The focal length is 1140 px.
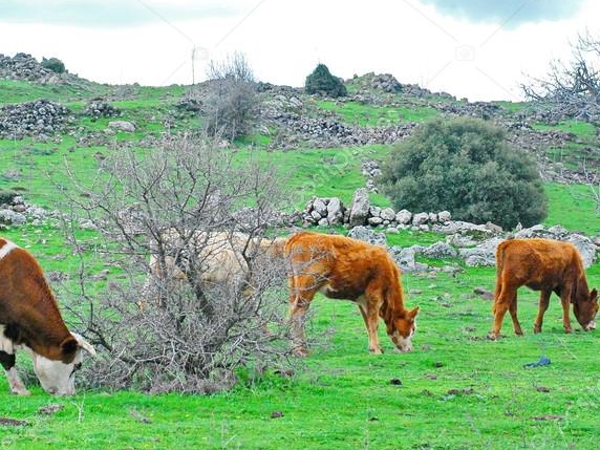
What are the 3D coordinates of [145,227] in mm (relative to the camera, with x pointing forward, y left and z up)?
(13535, 1842, -25)

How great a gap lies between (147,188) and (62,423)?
321 centimetres

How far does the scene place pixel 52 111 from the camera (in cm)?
5115

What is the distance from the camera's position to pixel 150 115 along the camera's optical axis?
5445 centimetres

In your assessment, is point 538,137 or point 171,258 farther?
point 538,137

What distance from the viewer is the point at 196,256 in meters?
13.6

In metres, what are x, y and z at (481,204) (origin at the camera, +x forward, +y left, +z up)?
(36.78, -5.85, 0.67)

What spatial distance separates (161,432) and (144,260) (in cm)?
323

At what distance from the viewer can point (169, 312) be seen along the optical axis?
13574 mm

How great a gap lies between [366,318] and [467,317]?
15.6ft

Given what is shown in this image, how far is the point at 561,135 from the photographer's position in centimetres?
6127

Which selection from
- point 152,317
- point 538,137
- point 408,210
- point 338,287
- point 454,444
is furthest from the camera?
point 538,137

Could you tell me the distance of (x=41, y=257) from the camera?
2644 cm

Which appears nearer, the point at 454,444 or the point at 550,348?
the point at 454,444

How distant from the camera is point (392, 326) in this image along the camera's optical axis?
58.7 feet

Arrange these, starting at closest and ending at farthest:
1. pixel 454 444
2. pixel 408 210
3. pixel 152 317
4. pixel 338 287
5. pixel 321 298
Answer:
pixel 454 444 → pixel 152 317 → pixel 338 287 → pixel 321 298 → pixel 408 210

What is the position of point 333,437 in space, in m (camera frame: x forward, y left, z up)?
(11.00, -0.32, -2.05)

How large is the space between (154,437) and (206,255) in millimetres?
3333

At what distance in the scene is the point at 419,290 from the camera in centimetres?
2544

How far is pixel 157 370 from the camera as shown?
13533 mm

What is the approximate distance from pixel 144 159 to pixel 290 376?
10.5 feet

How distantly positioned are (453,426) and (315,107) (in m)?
54.8
